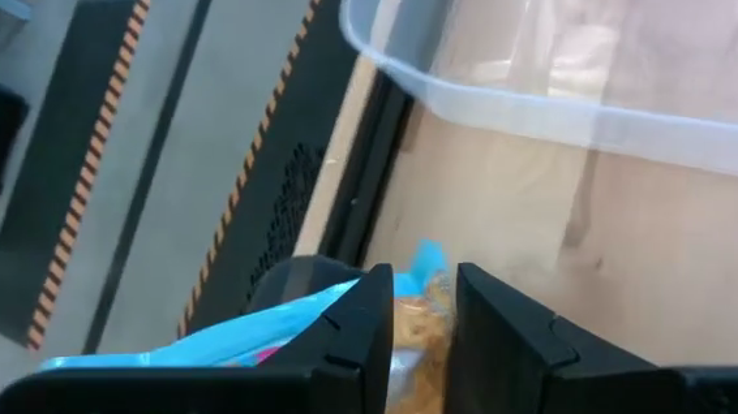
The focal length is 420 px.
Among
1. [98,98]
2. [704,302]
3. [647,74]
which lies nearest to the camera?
[704,302]

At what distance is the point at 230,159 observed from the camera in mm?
1430

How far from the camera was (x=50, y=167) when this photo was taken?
1508 mm

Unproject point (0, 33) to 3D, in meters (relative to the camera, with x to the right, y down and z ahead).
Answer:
(-1.816, -0.859, 2.134)

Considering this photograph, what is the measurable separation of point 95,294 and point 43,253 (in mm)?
220

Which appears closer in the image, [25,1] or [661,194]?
[661,194]

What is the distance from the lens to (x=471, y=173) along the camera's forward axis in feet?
0.73

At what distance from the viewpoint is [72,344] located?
1.49 m

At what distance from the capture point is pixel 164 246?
146.7 cm

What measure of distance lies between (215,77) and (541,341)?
5.450ft

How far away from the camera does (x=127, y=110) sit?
1700mm

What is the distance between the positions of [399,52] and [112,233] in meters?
1.68

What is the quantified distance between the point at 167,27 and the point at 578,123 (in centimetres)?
188.2

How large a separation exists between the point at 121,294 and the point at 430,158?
62.50 inches

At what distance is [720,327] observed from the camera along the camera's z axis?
0.17 metres

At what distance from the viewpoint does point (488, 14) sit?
0.24m

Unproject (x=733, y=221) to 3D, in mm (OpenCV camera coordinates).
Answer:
(153, 6, 170)

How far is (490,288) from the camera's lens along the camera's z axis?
0.290 ft

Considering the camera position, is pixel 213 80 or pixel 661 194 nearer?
pixel 661 194

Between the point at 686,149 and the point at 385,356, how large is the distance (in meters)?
0.18

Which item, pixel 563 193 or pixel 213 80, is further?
pixel 213 80

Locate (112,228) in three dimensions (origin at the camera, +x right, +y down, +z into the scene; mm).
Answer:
(-947, 80, 1583)

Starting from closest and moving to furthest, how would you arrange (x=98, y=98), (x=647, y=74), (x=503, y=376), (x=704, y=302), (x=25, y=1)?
(x=503, y=376), (x=704, y=302), (x=647, y=74), (x=98, y=98), (x=25, y=1)
